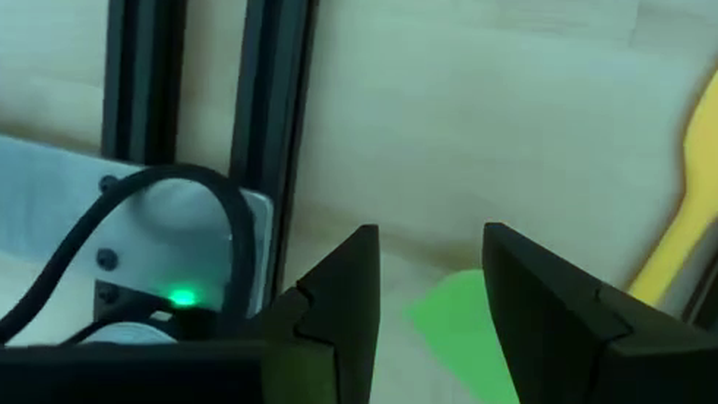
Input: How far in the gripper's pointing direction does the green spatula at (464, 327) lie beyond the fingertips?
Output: Something like 4.3 cm.
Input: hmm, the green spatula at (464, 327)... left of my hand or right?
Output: Looks like right.
